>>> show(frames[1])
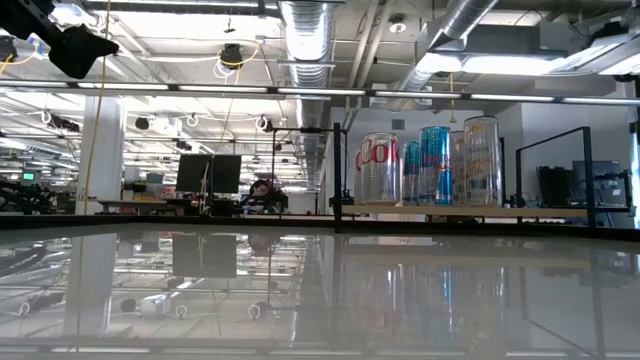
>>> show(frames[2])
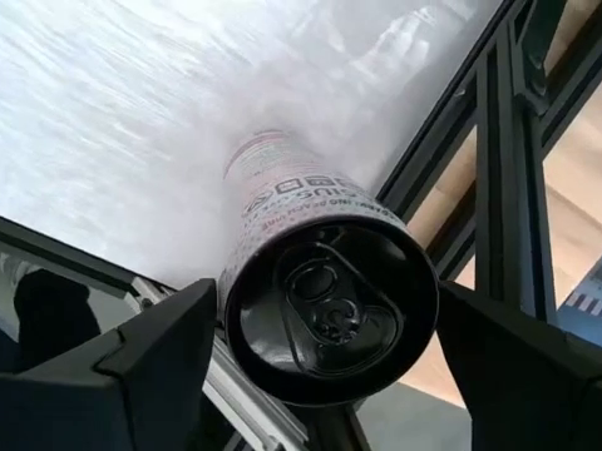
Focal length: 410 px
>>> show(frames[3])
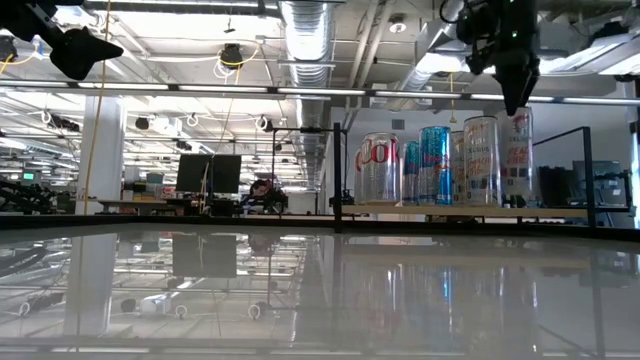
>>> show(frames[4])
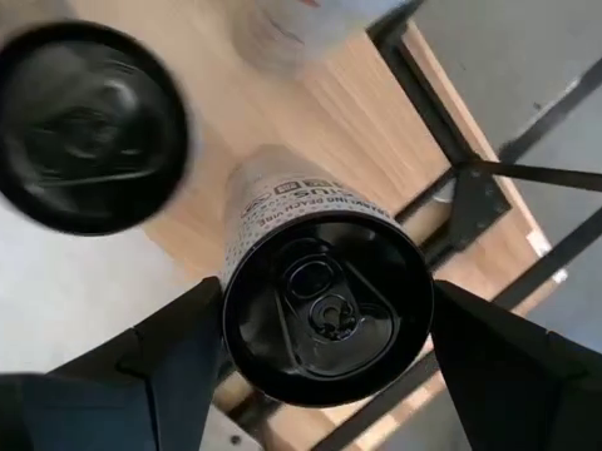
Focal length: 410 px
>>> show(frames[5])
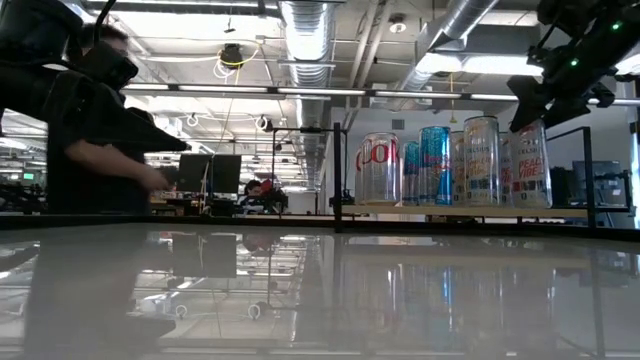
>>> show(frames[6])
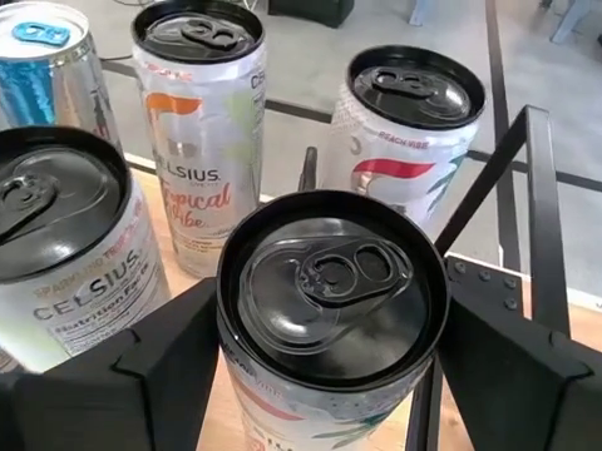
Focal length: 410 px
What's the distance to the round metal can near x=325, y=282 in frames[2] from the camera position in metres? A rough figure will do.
Its depth is about 0.10 meters.

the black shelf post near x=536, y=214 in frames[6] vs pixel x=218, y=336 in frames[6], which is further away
It would be the black shelf post near x=536, y=214 in frames[6].

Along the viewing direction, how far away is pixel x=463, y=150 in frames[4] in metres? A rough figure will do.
I'd estimate 0.33 meters.

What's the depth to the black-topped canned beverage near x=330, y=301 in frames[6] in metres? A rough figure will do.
It's 0.09 meters away.

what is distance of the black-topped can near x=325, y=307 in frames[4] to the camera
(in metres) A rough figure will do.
Estimated at 0.09 meters.

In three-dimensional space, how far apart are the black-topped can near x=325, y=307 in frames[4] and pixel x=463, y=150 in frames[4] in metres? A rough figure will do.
About 0.28 meters.

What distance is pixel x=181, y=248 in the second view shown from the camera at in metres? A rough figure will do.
Looks like 0.24 meters.

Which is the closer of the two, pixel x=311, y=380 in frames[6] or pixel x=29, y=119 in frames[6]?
Closer: pixel x=311, y=380 in frames[6]

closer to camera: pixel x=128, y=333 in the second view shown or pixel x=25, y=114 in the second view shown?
Closer: pixel x=128, y=333 in the second view shown

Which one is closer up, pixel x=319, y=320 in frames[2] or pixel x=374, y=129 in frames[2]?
Pixel x=319, y=320 in frames[2] sits closer.

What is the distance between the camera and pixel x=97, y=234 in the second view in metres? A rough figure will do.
About 0.23 meters from the camera.

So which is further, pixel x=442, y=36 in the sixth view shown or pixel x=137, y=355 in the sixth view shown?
Pixel x=442, y=36 in the sixth view shown sits farther back.

